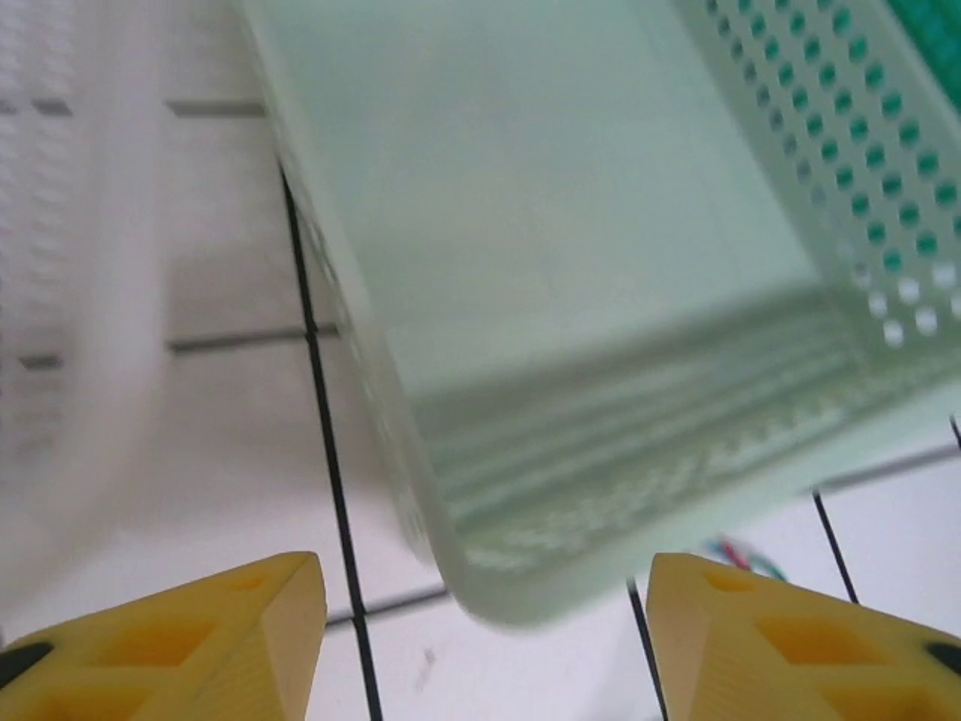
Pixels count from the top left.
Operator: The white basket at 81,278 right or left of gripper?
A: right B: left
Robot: B: left
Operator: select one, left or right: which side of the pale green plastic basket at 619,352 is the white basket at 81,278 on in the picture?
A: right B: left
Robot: B: left
